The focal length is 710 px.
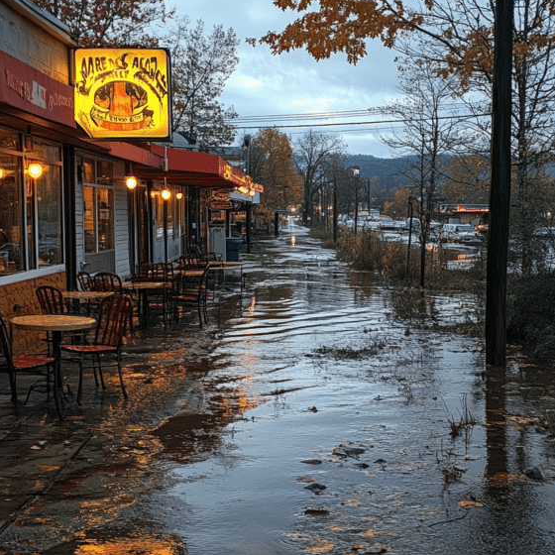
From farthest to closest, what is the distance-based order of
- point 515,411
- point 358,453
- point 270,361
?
point 270,361 > point 515,411 > point 358,453

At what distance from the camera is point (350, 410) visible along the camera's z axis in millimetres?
7223

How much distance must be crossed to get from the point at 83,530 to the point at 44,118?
482 cm

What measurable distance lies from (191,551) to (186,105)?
30463 mm

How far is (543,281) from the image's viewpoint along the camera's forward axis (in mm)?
10488

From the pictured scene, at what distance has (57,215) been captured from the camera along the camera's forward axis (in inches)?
448

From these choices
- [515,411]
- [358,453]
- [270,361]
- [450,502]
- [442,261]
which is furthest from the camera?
[442,261]

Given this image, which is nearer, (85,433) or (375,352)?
(85,433)

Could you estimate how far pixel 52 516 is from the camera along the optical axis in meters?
4.53

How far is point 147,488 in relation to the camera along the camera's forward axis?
507cm

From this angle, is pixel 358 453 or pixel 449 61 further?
pixel 449 61

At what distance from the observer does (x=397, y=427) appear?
6625 mm

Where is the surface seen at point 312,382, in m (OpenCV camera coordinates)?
(0.42, 1.24, 8.47)

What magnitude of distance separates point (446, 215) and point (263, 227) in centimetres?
4826

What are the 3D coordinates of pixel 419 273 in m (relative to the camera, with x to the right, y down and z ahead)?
(4.31, -0.14, 21.53)

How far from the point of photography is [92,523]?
14.6ft

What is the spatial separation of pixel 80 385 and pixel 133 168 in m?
9.67

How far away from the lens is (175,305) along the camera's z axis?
12901 mm

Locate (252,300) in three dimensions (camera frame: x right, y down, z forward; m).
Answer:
(-0.59, 0.54, 16.44)

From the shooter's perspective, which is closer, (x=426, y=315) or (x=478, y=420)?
(x=478, y=420)

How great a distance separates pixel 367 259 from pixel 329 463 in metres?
20.5

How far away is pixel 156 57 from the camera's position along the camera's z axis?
9.70 metres

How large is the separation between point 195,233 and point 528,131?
1995cm
